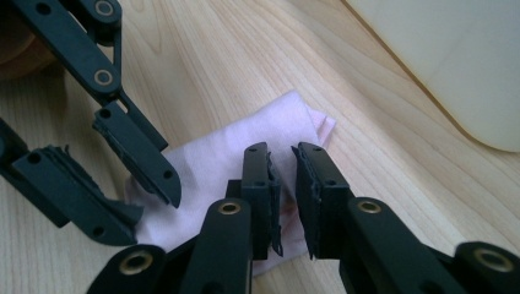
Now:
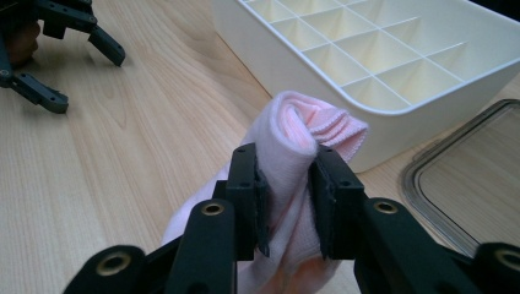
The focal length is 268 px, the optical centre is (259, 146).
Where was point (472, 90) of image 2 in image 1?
out of view
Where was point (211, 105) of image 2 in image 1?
[281, 32]
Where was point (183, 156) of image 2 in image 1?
[244, 100]
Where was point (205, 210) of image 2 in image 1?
on the gripper
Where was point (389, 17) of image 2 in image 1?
out of view
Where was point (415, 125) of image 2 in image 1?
out of view
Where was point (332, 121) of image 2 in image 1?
moved
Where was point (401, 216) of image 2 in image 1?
on the gripper
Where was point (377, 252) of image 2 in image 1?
on the gripper
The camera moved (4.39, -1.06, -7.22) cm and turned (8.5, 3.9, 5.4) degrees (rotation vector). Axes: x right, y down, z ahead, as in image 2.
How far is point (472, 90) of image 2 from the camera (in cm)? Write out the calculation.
In image 1: out of view, so can't triangulate
Depth by eye ~ 19.0 cm
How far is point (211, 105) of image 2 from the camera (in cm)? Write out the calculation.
In image 1: (281, 32)
Lens distortion: small
Corrected for the turn = (281, 32) rotated by (-8.5, -3.9, -5.4) degrees = (254, 76)
Parallax in x = 254 - 211 = 43 px
Pixels from centre = 254 - 259 = -5 px
Depth = (focal length * move right - pixels from centre * move ahead) / parallax = (268 * 4.39 - (-5) * (-7.22)) / 43 = (1176.52 - 36.1) / 43 = 1140.42 / 43 = 26.5 cm
